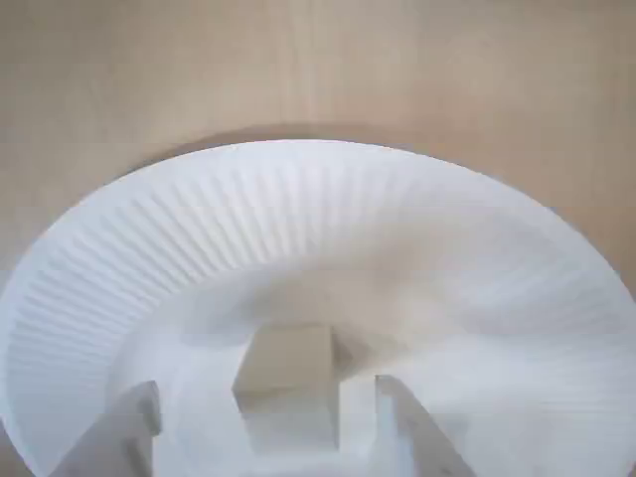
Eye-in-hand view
estimated 3D distance, point <210, 130> to point <45, 105>: 47 mm
estimated 3D distance, point <43, 102> to point <29, 93>: 4 mm
estimated 3D distance, point <72, 18> to point <124, 169>: 39 mm
point <43, 102> depth (from camera): 97 mm
point <29, 93> observed depth: 96 mm
depth gap point <290, 319> vs point <72, 18>: 33 mm
depth reading for point <124, 169>: 103 mm
